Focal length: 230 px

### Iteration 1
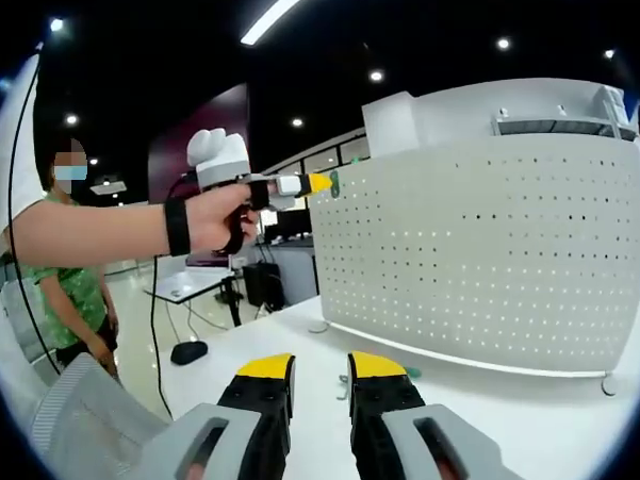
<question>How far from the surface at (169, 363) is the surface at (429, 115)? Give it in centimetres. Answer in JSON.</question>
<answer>{"result_cm": 323.2}</answer>
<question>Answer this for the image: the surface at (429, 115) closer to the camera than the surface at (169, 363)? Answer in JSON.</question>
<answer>{"result": false}</answer>

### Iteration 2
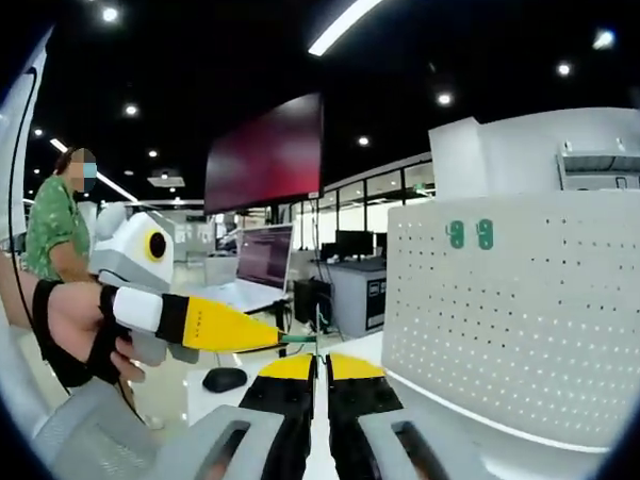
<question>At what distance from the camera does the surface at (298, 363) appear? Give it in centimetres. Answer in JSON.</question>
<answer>{"result_cm": 9.2}</answer>
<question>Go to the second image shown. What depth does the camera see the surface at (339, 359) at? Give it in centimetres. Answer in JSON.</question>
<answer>{"result_cm": 9.8}</answer>
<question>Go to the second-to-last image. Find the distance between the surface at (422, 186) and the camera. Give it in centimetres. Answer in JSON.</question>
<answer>{"result_cm": 33.1}</answer>
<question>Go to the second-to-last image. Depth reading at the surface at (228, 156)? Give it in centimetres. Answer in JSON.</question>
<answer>{"result_cm": 23.4}</answer>
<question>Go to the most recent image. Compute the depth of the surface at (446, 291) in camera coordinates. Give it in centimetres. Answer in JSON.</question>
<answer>{"result_cm": 32.7}</answer>
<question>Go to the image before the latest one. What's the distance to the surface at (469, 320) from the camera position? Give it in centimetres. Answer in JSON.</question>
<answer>{"result_cm": 29.2}</answer>
